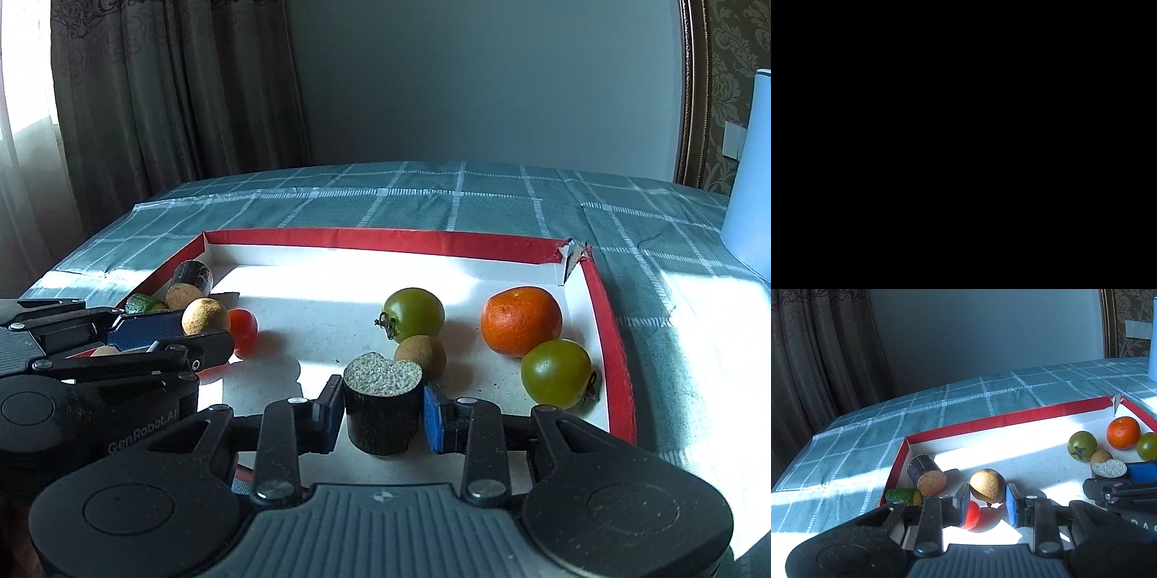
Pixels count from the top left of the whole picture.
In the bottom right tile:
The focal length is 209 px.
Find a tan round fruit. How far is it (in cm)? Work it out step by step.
Pixel: (988, 485)
Edges: (987, 468), (987, 503)
Span in pixels = 503 - 468 = 35 px
Physical span ≈ 3.1 cm
Depth = focal length * physical span / span in pixels = 209 * 3.1 / 35 = 18.5 cm
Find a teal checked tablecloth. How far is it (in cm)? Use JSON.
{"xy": [967, 399], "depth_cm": 43.0}
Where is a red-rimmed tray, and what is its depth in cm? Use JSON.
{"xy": [995, 422], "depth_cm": 27.5}
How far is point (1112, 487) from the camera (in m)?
0.128
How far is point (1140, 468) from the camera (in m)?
0.145
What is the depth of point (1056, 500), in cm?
18.5
